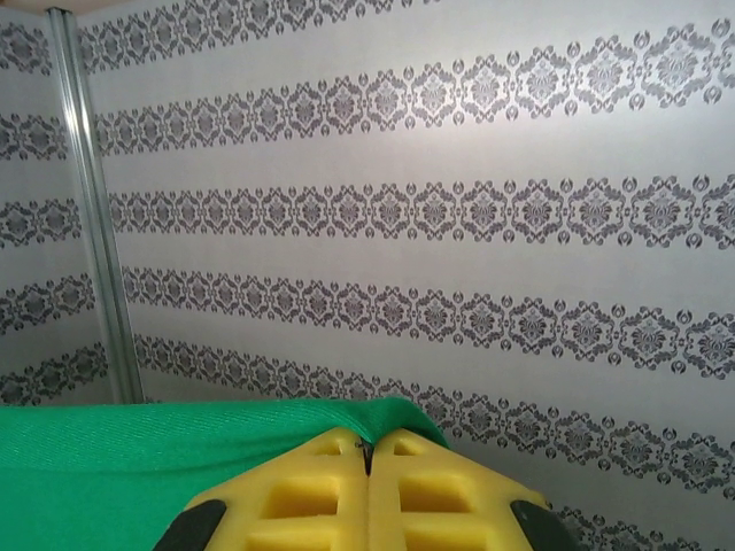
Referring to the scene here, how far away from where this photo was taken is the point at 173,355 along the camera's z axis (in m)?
0.840

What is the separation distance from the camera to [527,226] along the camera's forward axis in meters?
0.512

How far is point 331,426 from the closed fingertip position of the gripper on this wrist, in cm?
1.0

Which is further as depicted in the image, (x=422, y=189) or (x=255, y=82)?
(x=255, y=82)

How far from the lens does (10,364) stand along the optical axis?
0.725m

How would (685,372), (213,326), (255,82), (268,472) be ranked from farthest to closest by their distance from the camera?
(213,326)
(255,82)
(685,372)
(268,472)

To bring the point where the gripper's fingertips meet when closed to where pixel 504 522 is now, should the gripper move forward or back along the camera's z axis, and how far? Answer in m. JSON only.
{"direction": "back", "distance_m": 0.035}

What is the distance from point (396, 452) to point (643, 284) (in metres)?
0.484

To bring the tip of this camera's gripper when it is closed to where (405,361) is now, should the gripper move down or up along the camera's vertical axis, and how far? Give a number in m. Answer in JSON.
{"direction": "down", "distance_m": 0.076}

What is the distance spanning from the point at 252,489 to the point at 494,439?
1.904 ft

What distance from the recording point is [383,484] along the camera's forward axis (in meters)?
0.068

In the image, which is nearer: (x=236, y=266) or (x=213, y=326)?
(x=236, y=266)

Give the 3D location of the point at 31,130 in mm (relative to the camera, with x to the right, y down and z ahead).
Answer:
(-544, -243, 723)

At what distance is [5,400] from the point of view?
72.2 cm

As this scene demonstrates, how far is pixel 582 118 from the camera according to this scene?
463 mm

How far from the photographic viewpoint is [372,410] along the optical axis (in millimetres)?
92

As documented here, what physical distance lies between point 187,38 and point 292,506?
2.466 ft

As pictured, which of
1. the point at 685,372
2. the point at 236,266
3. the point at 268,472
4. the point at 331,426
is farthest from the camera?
the point at 236,266

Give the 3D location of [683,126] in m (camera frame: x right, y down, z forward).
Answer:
(0.302, -0.147, 0.427)

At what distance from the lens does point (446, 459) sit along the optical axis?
7.5cm

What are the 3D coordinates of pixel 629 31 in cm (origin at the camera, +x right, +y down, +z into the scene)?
(25.2, -23.9, 42.9)

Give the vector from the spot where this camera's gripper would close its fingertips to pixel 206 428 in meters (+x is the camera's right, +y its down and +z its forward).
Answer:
(-0.040, 0.001, 0.016)

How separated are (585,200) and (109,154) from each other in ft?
2.516

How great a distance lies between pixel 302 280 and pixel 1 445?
1.768 feet

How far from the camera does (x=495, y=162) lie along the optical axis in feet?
1.678

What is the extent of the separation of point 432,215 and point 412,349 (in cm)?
18.4

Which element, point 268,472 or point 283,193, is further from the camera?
point 283,193
